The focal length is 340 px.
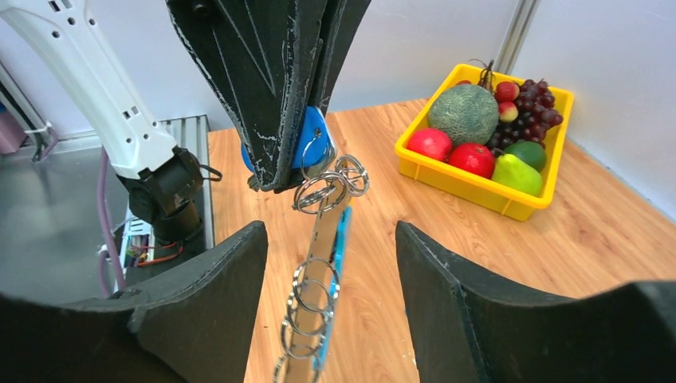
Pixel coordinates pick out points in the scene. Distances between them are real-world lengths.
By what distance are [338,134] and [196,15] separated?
57.4 cm

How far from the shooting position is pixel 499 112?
2.020ft

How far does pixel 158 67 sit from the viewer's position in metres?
0.645

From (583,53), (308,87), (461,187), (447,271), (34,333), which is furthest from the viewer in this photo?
(583,53)

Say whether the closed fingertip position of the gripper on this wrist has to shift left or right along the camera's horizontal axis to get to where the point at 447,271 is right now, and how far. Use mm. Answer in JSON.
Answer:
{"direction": "right", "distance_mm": 35}

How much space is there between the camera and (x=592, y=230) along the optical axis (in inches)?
21.01

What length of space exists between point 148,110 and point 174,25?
296mm

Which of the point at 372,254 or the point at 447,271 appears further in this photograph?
the point at 372,254

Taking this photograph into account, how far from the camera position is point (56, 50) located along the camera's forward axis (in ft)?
1.005

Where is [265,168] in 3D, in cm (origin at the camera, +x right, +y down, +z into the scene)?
(-2.6, -0.8, 13.1)

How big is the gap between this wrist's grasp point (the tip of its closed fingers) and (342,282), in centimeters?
33.5

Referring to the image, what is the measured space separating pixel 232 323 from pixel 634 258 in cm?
62.1

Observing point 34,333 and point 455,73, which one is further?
point 455,73

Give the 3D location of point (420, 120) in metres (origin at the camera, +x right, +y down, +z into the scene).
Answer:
(0.158, -0.127, 0.626)

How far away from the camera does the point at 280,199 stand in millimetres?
569

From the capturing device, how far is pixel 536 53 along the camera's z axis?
76.9cm

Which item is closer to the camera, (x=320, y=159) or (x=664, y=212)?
(x=320, y=159)

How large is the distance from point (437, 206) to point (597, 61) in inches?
17.01

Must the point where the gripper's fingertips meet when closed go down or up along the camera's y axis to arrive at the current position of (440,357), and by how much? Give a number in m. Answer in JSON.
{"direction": "down", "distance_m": 0.026}

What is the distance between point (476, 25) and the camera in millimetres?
762

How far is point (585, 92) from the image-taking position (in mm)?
675

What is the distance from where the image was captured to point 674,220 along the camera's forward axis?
561 mm

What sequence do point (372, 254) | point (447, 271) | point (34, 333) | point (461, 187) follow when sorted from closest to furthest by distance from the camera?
point (34, 333) < point (447, 271) < point (372, 254) < point (461, 187)

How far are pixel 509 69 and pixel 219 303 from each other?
3.113 ft

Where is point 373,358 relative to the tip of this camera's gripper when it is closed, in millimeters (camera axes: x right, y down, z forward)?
(51, 179, 247)

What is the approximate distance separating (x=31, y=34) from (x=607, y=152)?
873 mm

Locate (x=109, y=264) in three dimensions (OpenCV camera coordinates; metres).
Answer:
(-0.314, 0.105, 0.474)
